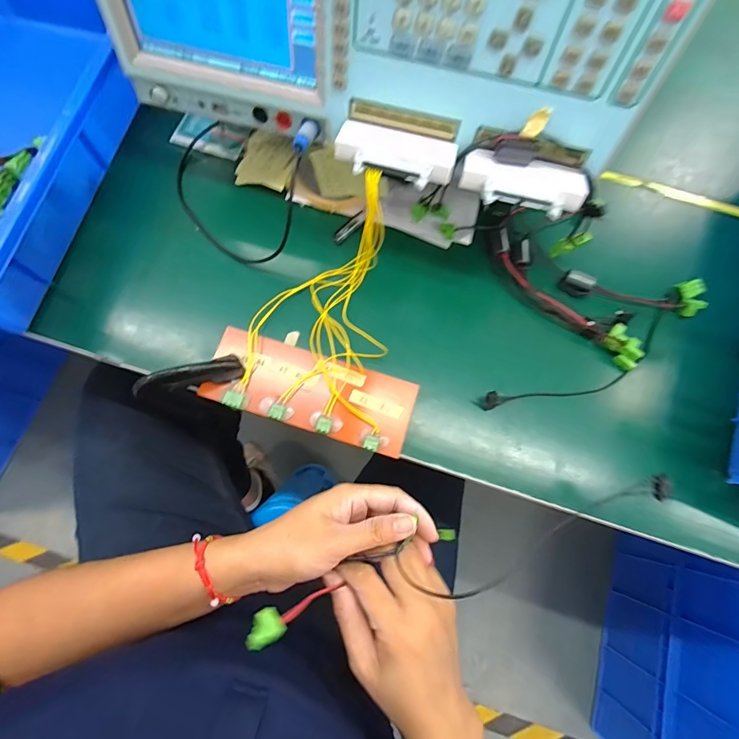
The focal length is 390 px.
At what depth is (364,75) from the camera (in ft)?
0.984

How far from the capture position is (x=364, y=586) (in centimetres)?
29.3

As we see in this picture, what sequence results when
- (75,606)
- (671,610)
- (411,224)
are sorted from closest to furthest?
(75,606) → (411,224) → (671,610)

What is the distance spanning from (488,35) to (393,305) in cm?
24.5

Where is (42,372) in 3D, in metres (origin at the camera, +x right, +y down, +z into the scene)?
(-0.843, 0.007, 1.008)

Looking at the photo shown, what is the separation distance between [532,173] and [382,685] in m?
0.400

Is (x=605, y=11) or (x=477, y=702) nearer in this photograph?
(x=605, y=11)

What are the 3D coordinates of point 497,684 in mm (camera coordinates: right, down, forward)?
(302, 744, 923)

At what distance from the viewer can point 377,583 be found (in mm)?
292

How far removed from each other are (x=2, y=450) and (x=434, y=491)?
1123mm

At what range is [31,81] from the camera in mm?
498

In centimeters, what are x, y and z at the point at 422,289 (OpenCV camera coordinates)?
(6.1, -9.1, 44.3)

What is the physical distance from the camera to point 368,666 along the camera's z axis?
0.281 m

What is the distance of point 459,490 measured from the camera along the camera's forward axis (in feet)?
2.053

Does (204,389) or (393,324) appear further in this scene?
(393,324)

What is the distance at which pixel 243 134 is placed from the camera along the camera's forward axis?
0.459 metres

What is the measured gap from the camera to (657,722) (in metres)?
0.763

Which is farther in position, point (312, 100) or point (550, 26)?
point (312, 100)

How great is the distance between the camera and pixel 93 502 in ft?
1.650

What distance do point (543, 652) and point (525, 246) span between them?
1015mm

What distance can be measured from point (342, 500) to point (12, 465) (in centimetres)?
120.3

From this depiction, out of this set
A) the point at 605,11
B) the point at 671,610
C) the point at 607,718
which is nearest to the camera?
the point at 605,11

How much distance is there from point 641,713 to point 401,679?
91.1 centimetres
